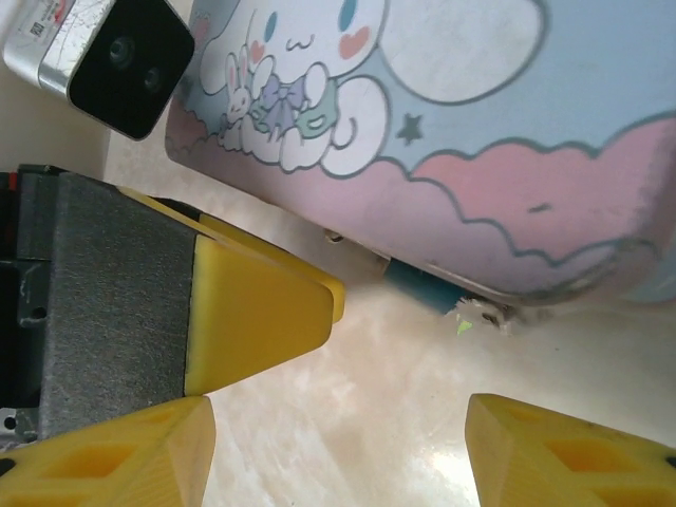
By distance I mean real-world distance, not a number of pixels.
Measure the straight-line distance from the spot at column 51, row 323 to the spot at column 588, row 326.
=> Approximately 134 millimeters.
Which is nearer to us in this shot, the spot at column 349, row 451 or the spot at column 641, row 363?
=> The spot at column 641, row 363.
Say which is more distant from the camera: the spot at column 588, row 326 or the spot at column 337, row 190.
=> The spot at column 588, row 326.
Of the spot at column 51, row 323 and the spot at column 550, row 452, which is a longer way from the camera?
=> The spot at column 51, row 323.
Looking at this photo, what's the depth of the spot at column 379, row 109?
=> Approximately 81 millimeters.
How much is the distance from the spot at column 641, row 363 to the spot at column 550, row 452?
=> Approximately 59 millimeters.
